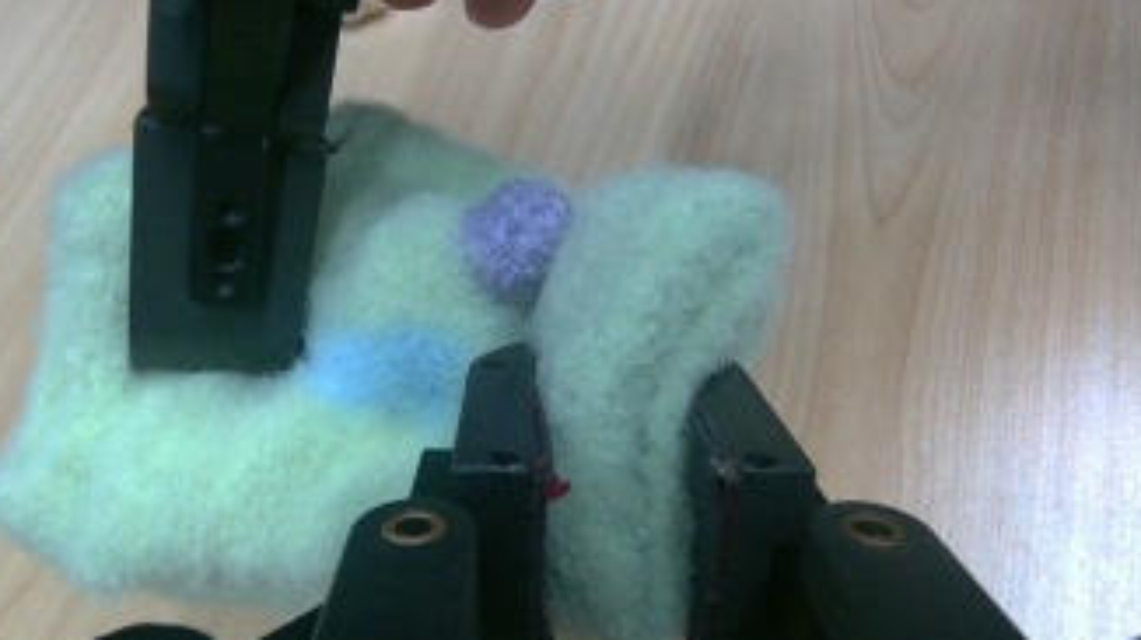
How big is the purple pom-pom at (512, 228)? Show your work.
Real size ~ 1.6 cm
Edges: (486, 290), (533, 181)
Size in pixels = sqrt((533 - 486)**2 + (290 - 181)**2) = 119 px
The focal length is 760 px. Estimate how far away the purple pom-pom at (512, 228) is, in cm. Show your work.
Distance = focal length * real size / size in pixels = 760 * 1.6 / 119 = 10.2 cm
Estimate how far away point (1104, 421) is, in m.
0.162
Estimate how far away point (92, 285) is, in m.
0.096
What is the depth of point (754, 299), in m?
0.091
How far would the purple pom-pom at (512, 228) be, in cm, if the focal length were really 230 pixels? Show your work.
Distance = focal length * real size / size in pixels = 230 * 1.6 / 119 = 3.1 cm
